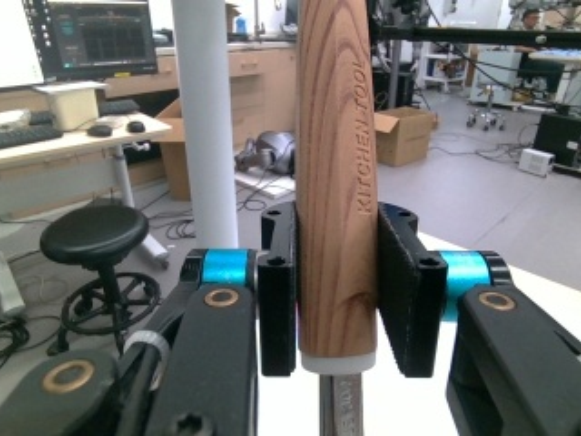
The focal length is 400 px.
What's the camera's distance to the handle near (334, 173) in cm? 9 centimeters
I need to know if the spot at pixel (4, 346) is closer than 300 centimeters to the camera. (Y/N) Y
Let me know whether the spot at pixel (420, 355) is farther from the camera than 14 centimeters. (Y/N) N
the depth at the spot at pixel (51, 124) in cm? 159 centimeters
Of the two, the spot at pixel (498, 336) and the spot at pixel (133, 149), which one is farther back? The spot at pixel (133, 149)
nearer the camera? the spot at pixel (265, 113) or the spot at pixel (137, 242) The spot at pixel (137, 242)
how far is the spot at pixel (265, 113) from the handle near (334, 173) in real life
(in cm) 346 centimeters
